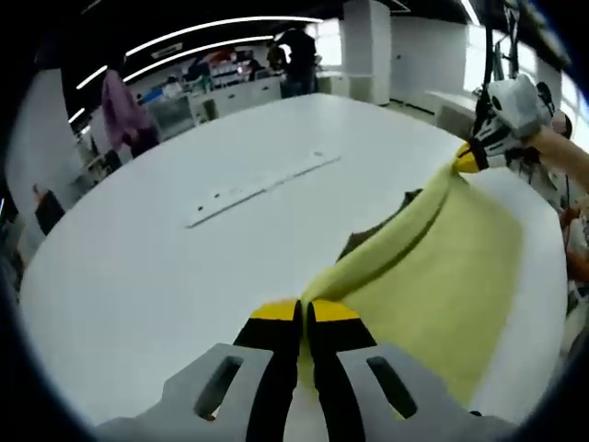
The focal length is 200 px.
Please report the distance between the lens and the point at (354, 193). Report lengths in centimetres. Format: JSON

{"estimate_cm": 26.3}

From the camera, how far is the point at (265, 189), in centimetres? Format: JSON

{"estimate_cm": 28.6}

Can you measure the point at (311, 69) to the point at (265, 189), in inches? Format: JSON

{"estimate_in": 82.8}

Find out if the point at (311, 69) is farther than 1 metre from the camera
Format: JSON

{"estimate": true}

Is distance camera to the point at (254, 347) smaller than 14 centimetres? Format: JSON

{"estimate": true}

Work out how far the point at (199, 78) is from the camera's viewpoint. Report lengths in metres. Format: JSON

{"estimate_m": 3.807}

